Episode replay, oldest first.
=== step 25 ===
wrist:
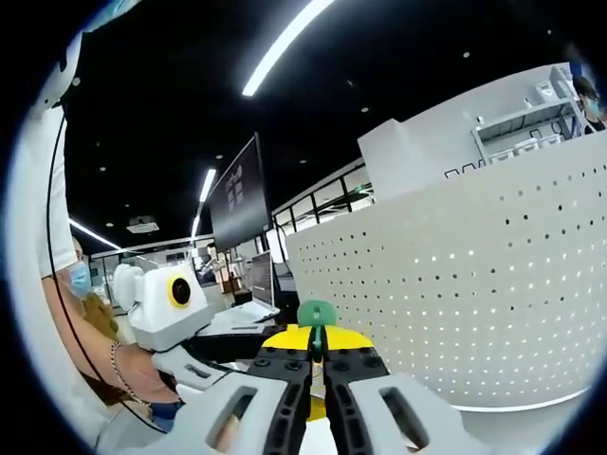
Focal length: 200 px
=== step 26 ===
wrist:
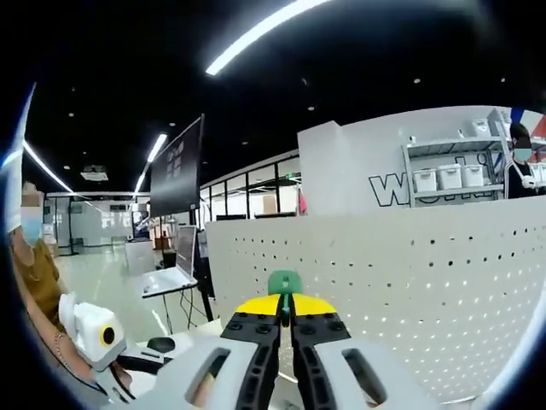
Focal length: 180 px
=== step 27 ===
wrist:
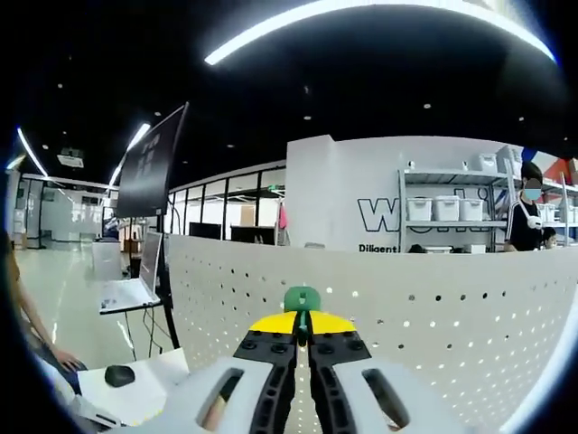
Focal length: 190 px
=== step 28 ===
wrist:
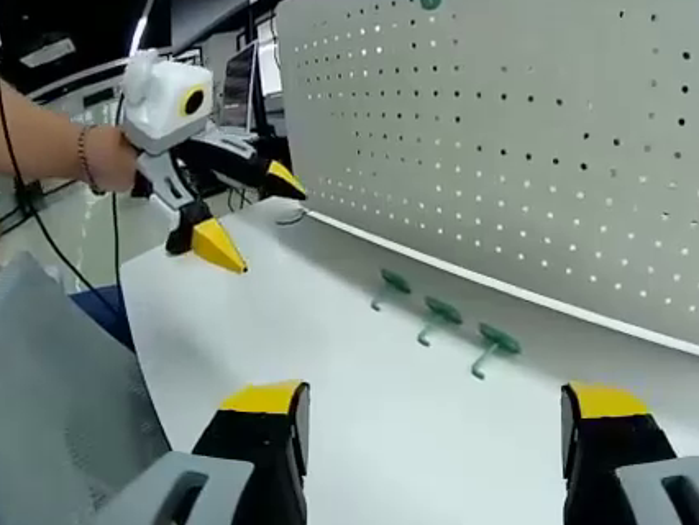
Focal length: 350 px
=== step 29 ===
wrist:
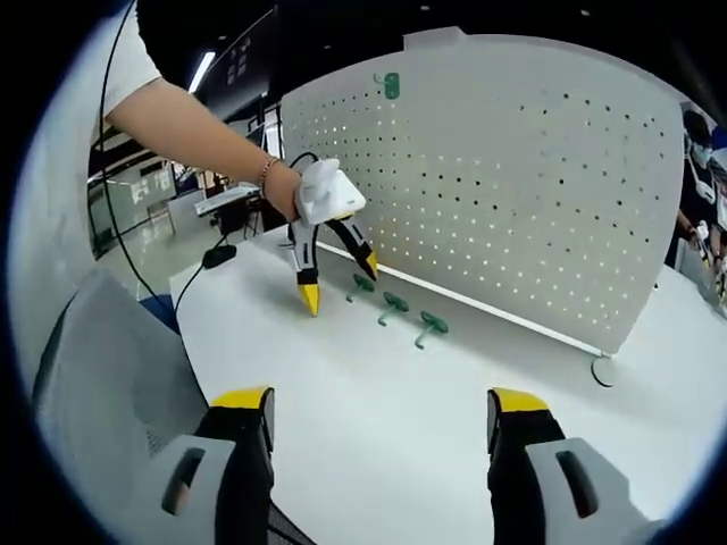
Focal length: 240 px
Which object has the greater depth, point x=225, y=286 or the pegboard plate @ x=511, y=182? point x=225, y=286
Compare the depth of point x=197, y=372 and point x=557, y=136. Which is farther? point x=197, y=372
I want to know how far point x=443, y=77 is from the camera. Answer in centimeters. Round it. 21 centimetres
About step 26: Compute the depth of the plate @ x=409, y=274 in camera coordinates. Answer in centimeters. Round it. 16 centimetres
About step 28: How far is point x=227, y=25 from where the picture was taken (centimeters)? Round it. 67 centimetres
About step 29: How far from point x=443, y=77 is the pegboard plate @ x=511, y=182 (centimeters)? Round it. 16 centimetres
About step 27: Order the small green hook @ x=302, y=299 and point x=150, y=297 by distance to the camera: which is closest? the small green hook @ x=302, y=299
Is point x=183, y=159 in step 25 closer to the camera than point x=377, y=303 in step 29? no
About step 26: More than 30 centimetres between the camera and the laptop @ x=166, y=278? yes
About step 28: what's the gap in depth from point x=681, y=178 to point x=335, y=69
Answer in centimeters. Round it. 24 centimetres
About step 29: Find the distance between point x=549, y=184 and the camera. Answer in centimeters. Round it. 20 centimetres
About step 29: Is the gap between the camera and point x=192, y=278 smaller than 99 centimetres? yes
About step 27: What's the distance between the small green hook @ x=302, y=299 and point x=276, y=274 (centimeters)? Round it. 8 centimetres
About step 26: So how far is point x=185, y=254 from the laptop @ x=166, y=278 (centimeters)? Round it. 16 centimetres
